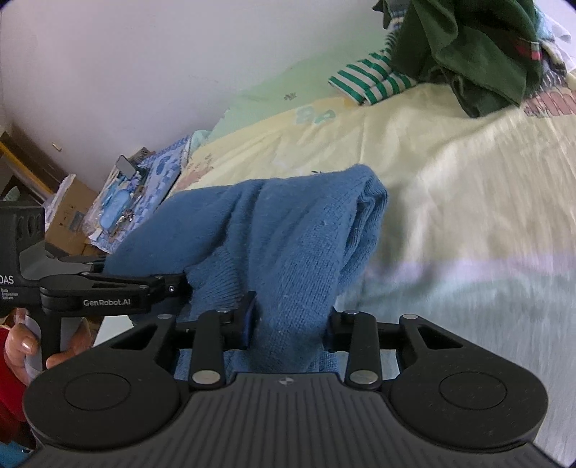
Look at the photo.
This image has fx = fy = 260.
If I drew a straight line from point (379, 282) to point (438, 311), how long would it be? Use centimeters. Round it. Reply in plain English.
Answer:
Estimated: 5 centimetres.
Estimate the distance from the camera to point (442, 239). Use centimeters. Round it. Reply in plain English.
Answer:
Around 18 centimetres.
Looking at this photo, is point (379, 282) farther from the camera than point (307, 90)? Write 1 for yes and 0 for no.
Answer:
0
At what distance from the camera does point (116, 244) appear? Use centimeters. Round it. Reply in plain English.
Answer:
64 centimetres or so.
Camera distance of point (438, 311)? Use centimeters. Round it. Reply in plain English.
Answer:
About 15 centimetres.
What depth does the camera see point (196, 55) at? Use centimeters. Round it. Reply in plain English.
Answer:
I'd estimate 58 centimetres.
Work out how far point (360, 296) is from the camera's viewpoint. Use centimeters. Round it. Reply in plain English.
Answer:
19 centimetres or so.
